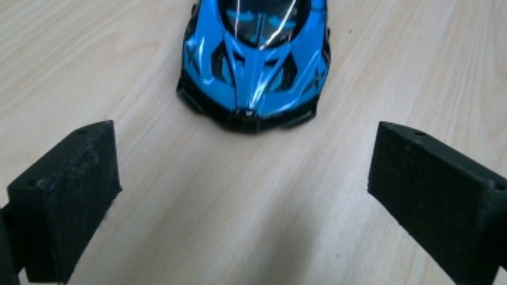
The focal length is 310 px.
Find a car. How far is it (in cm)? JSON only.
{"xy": [257, 48], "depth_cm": 13.9}
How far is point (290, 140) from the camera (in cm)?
14.3
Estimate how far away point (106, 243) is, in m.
0.119
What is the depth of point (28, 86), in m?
0.149
